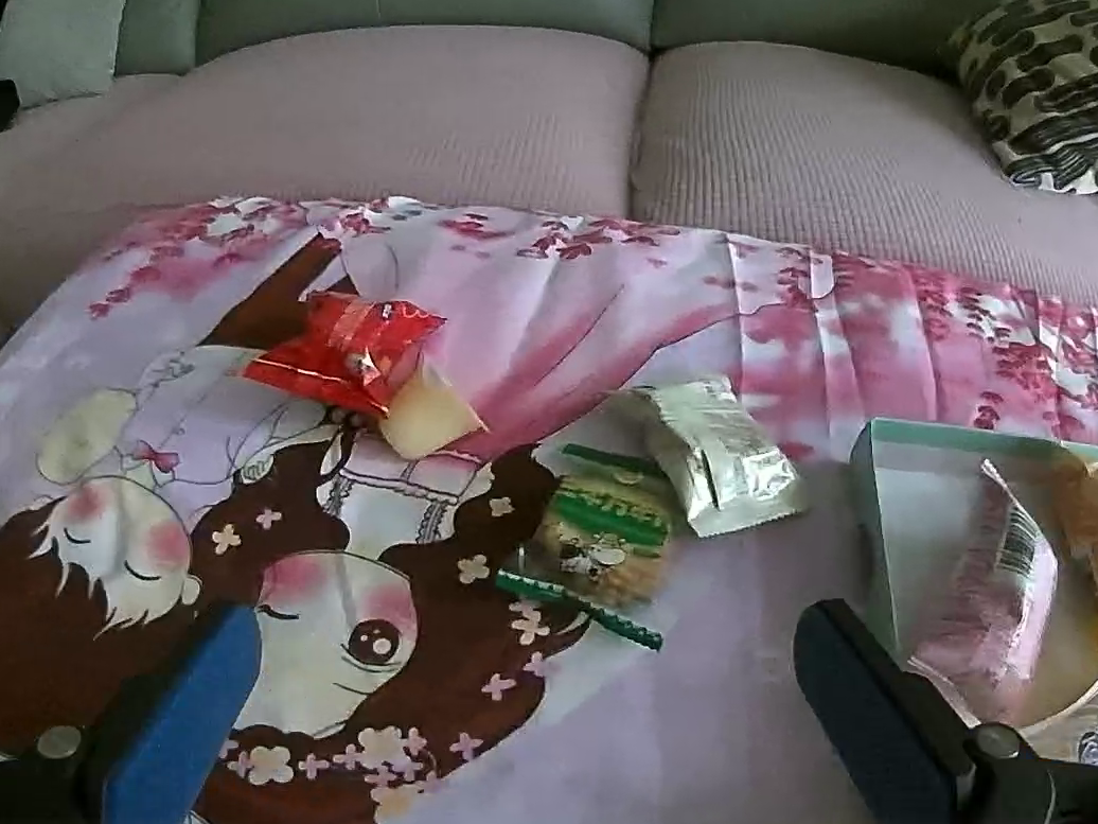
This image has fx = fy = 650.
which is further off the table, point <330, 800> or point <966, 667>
It's point <966, 667>.
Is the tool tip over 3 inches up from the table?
yes
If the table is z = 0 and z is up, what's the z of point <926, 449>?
Its height is 0.7 inches.
